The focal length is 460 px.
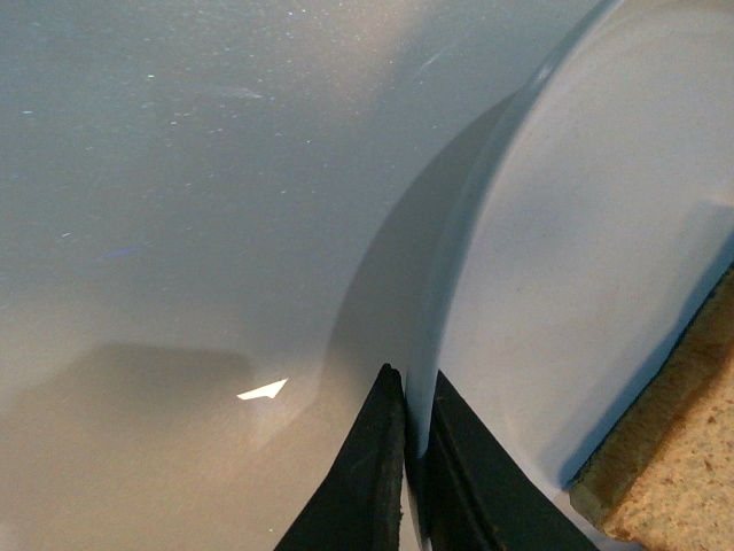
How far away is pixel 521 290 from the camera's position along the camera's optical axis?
11.2 centimetres

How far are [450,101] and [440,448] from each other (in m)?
0.080

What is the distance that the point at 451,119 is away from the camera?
0.365 feet

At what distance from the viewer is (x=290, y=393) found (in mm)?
116

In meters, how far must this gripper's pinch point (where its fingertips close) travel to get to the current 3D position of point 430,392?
0.018

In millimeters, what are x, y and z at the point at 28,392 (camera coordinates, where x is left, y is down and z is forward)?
(73, 24, 98)

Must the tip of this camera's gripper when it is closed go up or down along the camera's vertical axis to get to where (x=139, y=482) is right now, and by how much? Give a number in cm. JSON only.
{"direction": "down", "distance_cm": 2.8}

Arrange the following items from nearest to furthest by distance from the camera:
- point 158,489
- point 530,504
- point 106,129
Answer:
point 530,504, point 106,129, point 158,489

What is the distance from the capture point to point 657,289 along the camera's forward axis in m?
0.135

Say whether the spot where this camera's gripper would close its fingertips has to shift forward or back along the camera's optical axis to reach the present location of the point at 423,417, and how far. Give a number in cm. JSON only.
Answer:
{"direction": "back", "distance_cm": 2.1}

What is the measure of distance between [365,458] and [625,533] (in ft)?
0.333

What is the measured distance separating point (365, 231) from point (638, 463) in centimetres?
10.1

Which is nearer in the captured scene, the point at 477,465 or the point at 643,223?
the point at 477,465

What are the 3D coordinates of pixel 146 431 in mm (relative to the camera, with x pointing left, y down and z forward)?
(52, 36, 108)

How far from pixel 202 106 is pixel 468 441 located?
83 mm

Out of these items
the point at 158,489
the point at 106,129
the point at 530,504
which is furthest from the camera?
the point at 158,489

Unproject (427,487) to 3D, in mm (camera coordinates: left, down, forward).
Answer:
(-11, 36, 80)

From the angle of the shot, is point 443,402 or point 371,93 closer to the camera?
point 443,402

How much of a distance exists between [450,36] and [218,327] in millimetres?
88

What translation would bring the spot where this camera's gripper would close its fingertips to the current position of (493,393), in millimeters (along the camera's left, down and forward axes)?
(-24, 7, 15)

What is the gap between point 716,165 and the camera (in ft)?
0.435

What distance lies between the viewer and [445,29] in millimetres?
107

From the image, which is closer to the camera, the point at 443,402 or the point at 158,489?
the point at 443,402

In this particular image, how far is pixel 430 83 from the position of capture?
109 mm

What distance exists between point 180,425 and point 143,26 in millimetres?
87

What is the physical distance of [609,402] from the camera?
0.137 meters

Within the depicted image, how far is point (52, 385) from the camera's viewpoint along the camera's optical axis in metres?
0.100
